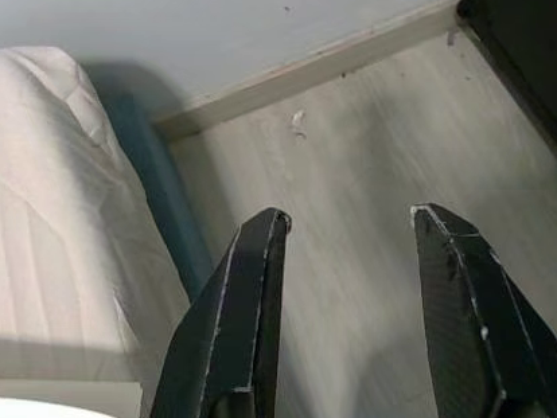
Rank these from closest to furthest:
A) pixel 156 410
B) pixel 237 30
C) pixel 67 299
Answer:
pixel 156 410
pixel 67 299
pixel 237 30

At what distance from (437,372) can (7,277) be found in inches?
13.60

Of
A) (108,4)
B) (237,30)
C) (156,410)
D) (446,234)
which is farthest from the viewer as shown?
(237,30)

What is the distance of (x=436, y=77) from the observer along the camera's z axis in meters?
0.824

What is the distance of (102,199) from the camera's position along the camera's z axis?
0.414 metres

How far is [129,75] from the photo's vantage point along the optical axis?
0.659 meters

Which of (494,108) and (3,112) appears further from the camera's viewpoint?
(494,108)

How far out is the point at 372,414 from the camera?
0.683 m

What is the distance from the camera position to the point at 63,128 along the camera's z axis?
42.7cm

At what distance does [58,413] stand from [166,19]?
0.434 m

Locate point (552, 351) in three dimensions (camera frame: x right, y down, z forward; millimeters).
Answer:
(36, 19, 71)

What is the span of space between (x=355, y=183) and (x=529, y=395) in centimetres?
72.8

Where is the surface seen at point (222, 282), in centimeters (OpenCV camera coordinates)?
(-0.8, 1.1, 8.3)

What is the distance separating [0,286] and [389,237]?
1.675 ft

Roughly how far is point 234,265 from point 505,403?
0.136ft

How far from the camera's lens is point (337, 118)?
0.819 m

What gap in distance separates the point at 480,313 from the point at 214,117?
757mm

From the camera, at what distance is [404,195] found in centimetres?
77.4

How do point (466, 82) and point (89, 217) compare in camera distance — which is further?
point (466, 82)

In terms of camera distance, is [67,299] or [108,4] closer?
[67,299]

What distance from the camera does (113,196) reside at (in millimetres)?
432

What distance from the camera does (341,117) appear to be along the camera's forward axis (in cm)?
81.9

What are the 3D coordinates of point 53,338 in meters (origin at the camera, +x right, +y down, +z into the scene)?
(-0.140, 0.079, 0.356)
